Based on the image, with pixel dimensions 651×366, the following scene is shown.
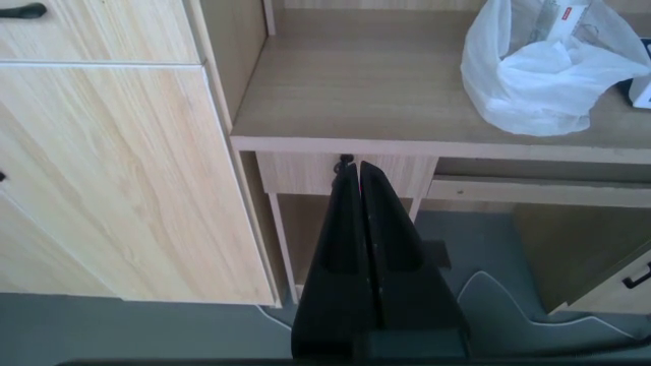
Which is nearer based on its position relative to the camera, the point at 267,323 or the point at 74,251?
the point at 74,251

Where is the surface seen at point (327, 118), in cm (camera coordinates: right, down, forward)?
(-0.3, -10.4, 51.3)

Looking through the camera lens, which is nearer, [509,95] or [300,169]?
[509,95]

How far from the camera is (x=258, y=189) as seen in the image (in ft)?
2.071

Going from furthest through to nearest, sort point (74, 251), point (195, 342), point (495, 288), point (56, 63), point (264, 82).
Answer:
1. point (495, 288)
2. point (195, 342)
3. point (74, 251)
4. point (264, 82)
5. point (56, 63)

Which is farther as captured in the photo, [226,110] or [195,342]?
[195,342]

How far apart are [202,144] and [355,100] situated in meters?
0.247

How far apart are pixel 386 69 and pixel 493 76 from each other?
0.662ft

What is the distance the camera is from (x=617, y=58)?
0.451 meters

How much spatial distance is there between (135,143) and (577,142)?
64.9 cm

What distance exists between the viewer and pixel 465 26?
70.6cm

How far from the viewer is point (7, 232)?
0.696m

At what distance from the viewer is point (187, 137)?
488mm

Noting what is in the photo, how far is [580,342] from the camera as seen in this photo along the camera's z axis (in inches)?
37.90

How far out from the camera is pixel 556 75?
435mm

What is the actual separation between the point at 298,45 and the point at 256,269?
49.6 cm

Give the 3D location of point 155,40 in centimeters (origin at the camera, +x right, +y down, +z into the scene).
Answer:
(-20.1, -16.9, 38.4)

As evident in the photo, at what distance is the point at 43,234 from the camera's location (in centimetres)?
69.5

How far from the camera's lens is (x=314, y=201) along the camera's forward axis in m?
1.077

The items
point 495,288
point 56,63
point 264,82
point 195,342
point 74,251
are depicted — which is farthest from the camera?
point 495,288

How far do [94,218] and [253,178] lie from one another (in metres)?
0.336

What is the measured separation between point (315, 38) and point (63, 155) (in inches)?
19.16

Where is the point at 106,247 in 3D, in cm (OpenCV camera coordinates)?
(-48.8, 13.4, 72.7)
